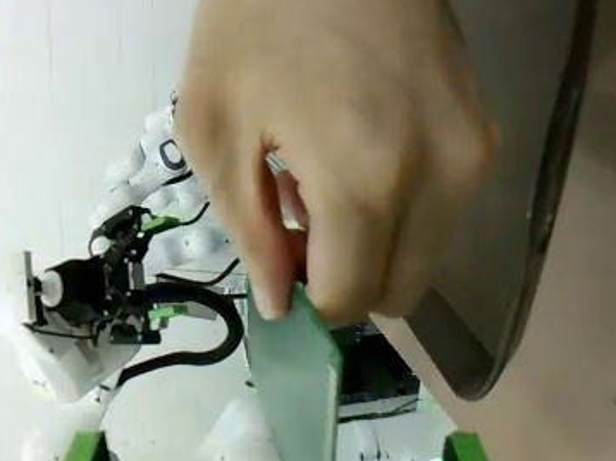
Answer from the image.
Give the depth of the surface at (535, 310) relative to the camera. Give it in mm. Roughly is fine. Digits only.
566

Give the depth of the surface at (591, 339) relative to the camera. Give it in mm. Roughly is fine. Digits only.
482

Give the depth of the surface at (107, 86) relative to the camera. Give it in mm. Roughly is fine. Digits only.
2781

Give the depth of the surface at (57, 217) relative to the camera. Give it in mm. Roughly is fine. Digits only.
2891

